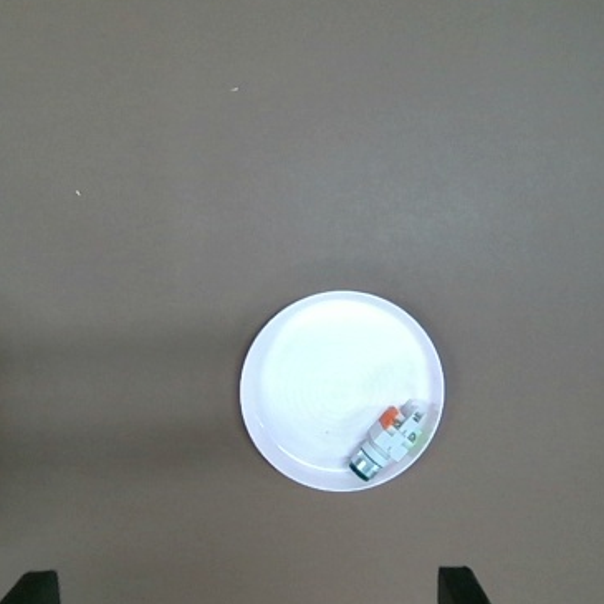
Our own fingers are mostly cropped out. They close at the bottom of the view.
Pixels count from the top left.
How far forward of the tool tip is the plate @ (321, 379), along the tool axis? 0.426 m
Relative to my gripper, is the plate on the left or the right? Right
